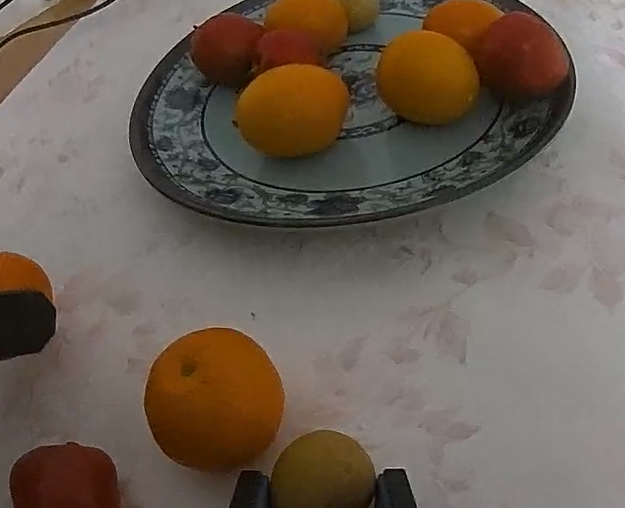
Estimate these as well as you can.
Estimate the distance between the camera and point (108, 313). Tell me briefly. -> 0.174 metres from the camera.
Which is closer to the camera if you compare point (554, 203) and point (267, 36)? Answer in a sentence. -> That would be point (554, 203).
Report the depth value at point (269, 289). Tell me briefly. -> Around 0.165 metres.
For this image, determine the depth of point (510, 18). Tell me briefly. -> Close to 0.165 metres.
Tell which is farther away: point (264, 316) or point (447, 484). Tell me briefly. -> Point (264, 316), by depth.
Roughly how far is point (264, 316) from point (267, 36) in the actual scene? Tell me briefly. -> roughly 0.111 metres
